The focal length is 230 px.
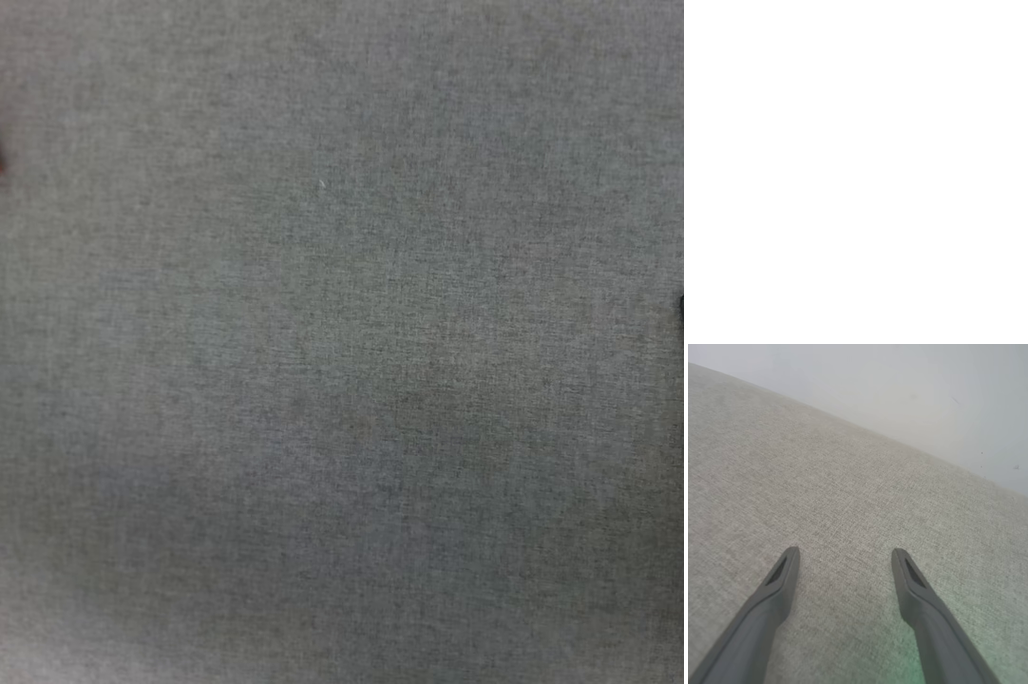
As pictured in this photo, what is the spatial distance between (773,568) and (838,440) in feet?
0.481

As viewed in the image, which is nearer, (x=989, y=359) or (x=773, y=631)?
(x=773, y=631)

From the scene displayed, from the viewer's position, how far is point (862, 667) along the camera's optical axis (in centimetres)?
8.3

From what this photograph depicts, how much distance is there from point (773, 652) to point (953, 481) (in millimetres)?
173

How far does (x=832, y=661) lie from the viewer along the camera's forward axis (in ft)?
0.268

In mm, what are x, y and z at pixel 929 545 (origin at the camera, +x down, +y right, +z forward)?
(18, 41, 137)

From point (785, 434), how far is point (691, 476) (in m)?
0.085

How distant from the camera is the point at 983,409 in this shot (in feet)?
1.348

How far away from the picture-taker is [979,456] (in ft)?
1.493

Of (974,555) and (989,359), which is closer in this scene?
(974,555)

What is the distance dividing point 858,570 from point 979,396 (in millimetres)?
421

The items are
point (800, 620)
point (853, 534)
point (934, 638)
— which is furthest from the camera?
point (853, 534)

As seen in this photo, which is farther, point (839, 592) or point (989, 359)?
point (989, 359)

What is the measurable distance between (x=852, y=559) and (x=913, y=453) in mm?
137

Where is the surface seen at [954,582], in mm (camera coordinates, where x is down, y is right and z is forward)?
(35, 50, 123)

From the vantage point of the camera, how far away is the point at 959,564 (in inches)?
5.21

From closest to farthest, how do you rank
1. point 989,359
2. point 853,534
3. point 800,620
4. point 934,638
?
1. point 934,638
2. point 800,620
3. point 853,534
4. point 989,359

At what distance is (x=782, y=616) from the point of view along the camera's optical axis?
8.2 centimetres

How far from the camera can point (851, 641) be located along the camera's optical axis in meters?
0.088

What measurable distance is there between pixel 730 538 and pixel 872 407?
1.505 feet

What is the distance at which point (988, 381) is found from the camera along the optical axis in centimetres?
38.5

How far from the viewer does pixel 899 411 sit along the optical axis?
472mm

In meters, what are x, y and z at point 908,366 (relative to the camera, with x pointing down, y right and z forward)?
(-0.269, 0.091, 0.424)
